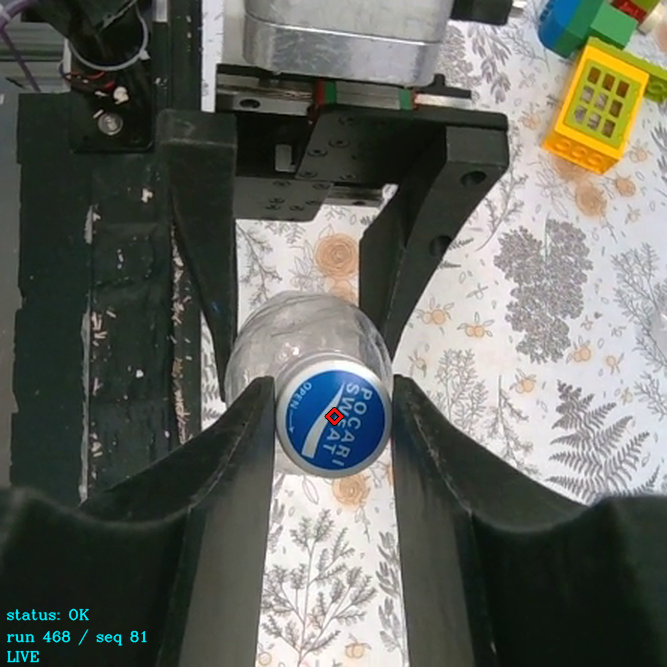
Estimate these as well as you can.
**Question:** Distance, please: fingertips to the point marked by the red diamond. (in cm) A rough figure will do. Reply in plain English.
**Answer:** Estimated at 1cm.

